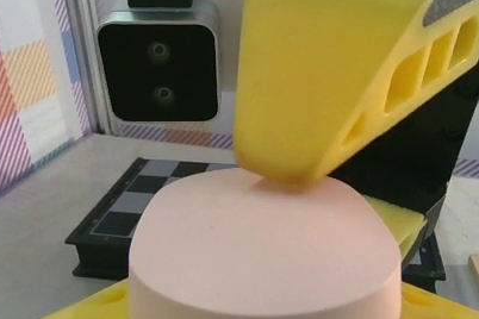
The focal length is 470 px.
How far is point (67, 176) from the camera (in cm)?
66.2
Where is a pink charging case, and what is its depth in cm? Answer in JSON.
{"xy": [259, 262], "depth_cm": 6.0}
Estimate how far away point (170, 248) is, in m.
0.063
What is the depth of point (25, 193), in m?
0.624
